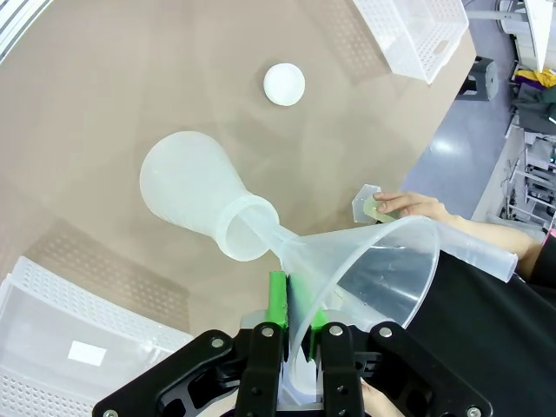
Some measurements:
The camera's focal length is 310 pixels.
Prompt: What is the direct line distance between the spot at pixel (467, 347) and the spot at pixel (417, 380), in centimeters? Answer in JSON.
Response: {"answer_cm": 40.9}

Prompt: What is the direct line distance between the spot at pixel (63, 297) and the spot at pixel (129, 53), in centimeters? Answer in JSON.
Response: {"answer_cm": 26.0}

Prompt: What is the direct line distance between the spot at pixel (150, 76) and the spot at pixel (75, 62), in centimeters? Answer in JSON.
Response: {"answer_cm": 8.4}

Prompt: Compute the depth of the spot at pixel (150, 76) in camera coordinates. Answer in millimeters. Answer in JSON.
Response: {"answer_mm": 288}

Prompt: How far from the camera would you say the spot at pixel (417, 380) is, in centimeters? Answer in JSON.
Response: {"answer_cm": 8.1}

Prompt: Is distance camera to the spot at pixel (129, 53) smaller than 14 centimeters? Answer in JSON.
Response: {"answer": false}

